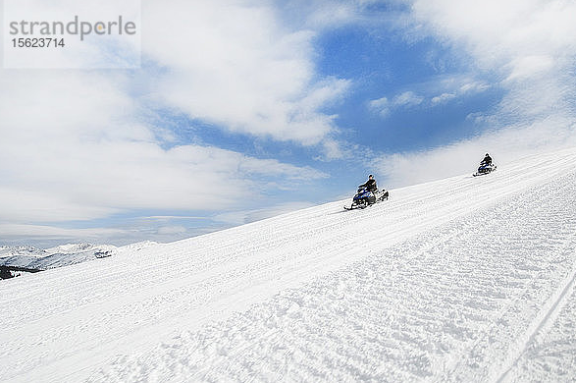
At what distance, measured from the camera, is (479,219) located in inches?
301

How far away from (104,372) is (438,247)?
5.81 meters

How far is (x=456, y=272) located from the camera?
14.0ft

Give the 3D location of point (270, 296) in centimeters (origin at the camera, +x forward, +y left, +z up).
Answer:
(452, 29, -171)

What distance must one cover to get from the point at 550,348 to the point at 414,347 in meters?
1.05

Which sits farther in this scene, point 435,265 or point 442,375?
point 435,265

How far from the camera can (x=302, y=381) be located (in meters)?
2.46

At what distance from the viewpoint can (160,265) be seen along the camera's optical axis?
26.2 ft

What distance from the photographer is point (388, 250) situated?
6.15 meters

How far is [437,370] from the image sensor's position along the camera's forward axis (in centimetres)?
234

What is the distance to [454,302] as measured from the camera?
3.34 metres

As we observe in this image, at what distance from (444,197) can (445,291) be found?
11.0m

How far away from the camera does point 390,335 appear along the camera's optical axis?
9.59 ft

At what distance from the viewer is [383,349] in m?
2.71

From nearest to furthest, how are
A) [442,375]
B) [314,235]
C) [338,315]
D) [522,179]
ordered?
1. [442,375]
2. [338,315]
3. [314,235]
4. [522,179]

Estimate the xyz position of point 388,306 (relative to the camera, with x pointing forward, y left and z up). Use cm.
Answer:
(352, -127, -147)

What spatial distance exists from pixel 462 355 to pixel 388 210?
407 inches

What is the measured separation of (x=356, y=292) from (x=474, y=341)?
1700mm

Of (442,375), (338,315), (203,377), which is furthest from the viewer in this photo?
(338,315)

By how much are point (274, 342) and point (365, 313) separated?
46.2 inches

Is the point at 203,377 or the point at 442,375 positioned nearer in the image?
the point at 442,375

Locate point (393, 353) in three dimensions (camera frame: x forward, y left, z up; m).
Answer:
(2.63, -1.00, -1.53)

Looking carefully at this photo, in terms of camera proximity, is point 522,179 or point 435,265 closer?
point 435,265
